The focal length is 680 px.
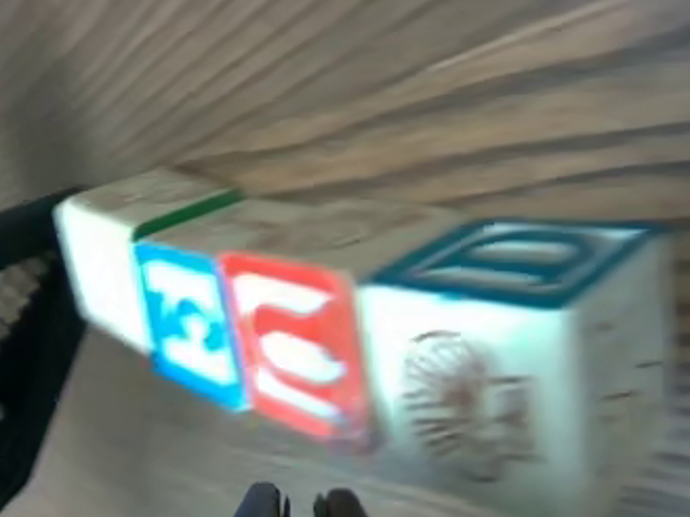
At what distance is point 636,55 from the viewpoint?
0.283 feet

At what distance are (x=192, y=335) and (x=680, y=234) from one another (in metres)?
0.083

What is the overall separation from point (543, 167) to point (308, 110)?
0.159ft

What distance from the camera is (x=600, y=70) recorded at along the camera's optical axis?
9.0cm

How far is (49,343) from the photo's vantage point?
176 mm

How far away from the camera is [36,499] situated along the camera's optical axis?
0.407 m

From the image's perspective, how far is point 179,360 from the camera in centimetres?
13.4

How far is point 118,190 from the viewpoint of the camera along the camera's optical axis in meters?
0.155

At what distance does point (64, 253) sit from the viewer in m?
0.178

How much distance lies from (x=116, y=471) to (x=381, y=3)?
0.239m

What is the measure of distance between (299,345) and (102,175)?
12.0cm

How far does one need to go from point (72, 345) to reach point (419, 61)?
0.125 m

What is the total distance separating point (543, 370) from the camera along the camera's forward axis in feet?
0.250

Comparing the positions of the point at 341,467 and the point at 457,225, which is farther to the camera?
the point at 341,467

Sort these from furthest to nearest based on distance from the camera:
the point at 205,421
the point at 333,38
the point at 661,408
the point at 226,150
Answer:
the point at 205,421 > the point at 226,150 > the point at 333,38 > the point at 661,408

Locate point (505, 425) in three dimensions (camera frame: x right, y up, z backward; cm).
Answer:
(1.9, -2.0, -8.1)

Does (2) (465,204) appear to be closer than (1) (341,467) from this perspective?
Yes

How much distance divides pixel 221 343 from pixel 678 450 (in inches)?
2.93

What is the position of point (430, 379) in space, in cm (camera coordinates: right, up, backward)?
(1.1, -1.5, -8.7)

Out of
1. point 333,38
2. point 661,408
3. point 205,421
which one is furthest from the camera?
point 205,421

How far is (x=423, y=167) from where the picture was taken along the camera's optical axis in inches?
4.54

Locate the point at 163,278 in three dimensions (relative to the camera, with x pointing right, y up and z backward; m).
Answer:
(-0.034, -0.004, -0.127)
